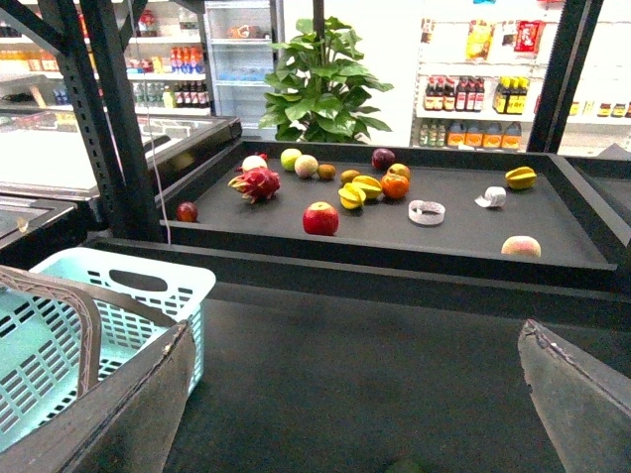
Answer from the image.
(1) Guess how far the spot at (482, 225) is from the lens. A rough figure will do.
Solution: 1060 millimeters
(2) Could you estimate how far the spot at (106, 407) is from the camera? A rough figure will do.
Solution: 69 millimeters
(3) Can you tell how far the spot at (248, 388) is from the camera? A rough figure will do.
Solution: 614 millimeters
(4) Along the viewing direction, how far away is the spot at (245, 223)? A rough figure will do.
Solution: 1108 millimeters
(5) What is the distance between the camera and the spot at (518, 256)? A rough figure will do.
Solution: 825 millimeters
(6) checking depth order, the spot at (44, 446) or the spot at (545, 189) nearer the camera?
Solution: the spot at (44, 446)
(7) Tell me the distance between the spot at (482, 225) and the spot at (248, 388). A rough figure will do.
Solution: 760 millimeters
